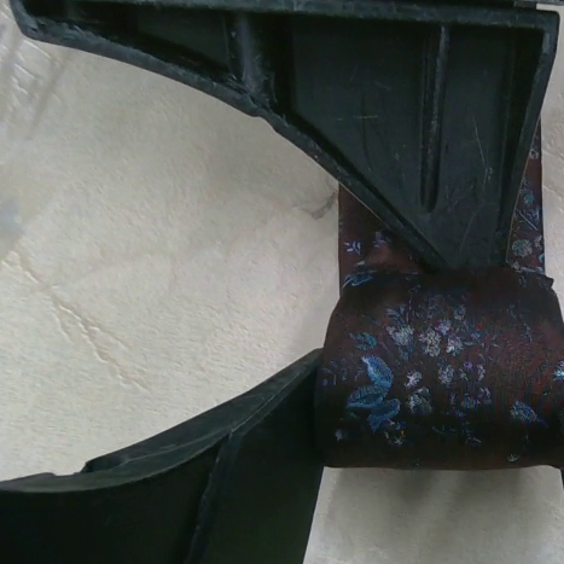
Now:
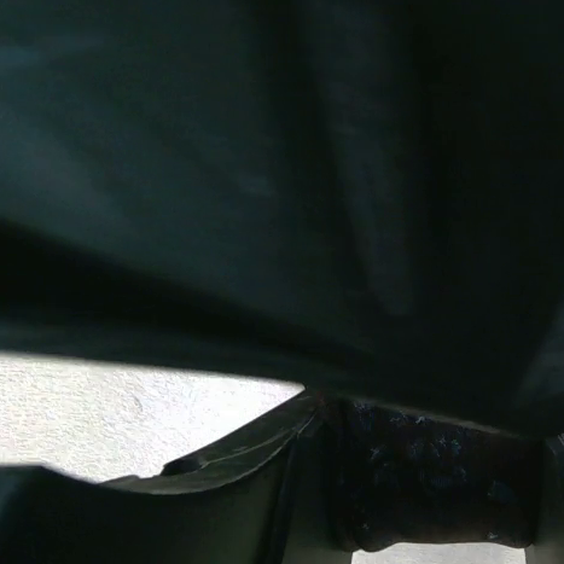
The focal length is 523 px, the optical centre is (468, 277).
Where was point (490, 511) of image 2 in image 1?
moved
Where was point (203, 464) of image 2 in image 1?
on the gripper
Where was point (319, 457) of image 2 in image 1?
on the gripper
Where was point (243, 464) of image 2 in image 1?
on the gripper
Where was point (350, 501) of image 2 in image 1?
on the gripper
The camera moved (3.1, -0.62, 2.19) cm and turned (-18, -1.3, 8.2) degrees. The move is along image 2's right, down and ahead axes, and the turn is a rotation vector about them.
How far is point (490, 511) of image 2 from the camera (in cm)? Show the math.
In image 1: it moved, so can't triangulate
Estimated depth ~ 9.5 cm
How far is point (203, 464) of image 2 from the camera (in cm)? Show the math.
In image 1: it moves with the camera, so can't triangulate
Estimated depth ~ 7.3 cm
